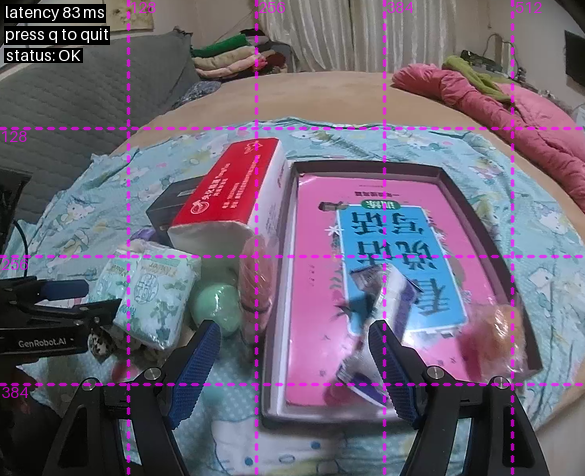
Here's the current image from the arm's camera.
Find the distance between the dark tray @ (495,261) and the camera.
18.7 cm
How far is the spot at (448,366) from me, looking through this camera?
14.4 cm
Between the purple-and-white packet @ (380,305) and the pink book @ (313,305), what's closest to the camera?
the purple-and-white packet
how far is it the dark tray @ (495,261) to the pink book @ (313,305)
19.6 cm
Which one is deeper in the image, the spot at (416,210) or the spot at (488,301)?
the spot at (416,210)
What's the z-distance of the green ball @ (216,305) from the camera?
17.1 cm
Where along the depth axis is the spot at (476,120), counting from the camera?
60.5 cm
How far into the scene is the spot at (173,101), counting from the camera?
115.2 cm
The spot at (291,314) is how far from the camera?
19.6 cm
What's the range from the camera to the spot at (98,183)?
47.6 cm
